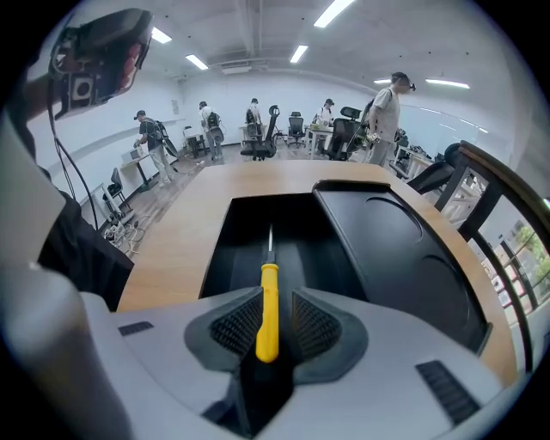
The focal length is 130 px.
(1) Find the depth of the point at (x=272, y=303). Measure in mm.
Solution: Looks like 112 mm.
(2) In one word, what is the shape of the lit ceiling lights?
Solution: Rectangular
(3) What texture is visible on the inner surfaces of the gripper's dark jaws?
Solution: The inner surfaces of the jaws have a fine, raised, grid-like texture.
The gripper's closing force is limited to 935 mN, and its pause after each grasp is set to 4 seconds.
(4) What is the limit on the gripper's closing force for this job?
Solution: The gripper's closing force is limited to 935 mN.
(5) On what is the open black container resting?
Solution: On the wooden table
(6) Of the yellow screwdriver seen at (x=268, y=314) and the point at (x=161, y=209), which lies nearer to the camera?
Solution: Going with the yellow screwdriver seen at (x=268, y=314).
